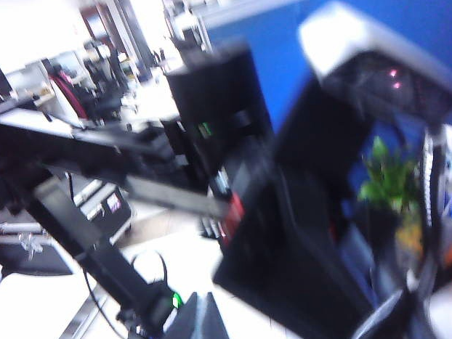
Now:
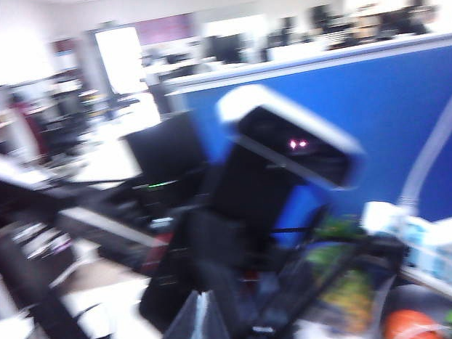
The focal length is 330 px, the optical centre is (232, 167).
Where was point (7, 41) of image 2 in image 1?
[38, 12]
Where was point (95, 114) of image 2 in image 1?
[130, 77]
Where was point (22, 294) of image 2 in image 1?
[74, 243]
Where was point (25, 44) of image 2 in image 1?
[55, 13]
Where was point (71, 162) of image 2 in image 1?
hidden
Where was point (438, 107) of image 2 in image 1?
out of view
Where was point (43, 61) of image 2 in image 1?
[75, 29]
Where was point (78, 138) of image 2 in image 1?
[117, 102]
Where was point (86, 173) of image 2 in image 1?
hidden
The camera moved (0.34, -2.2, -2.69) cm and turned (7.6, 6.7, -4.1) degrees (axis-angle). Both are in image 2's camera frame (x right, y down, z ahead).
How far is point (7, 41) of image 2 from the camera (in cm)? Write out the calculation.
Match in image 1: (38, 12)
Lens distortion: small
Without the rotation = (38, 12) rotated by (-7.6, -6.7, 4.1) degrees = (6, 38)
Shift in y = 38 - 41 = -3 px, too small to triangulate
Estimated depth: about 453.1 cm
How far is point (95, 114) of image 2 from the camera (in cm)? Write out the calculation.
Match in image 1: (130, 77)
Lens distortion: small
Without the rotation = (130, 77) rotated by (-7.6, -6.7, 4.1) degrees = (95, 111)
Shift in y = 111 - 114 = -3 px, too small to triangulate
Estimated depth: about 488.0 cm
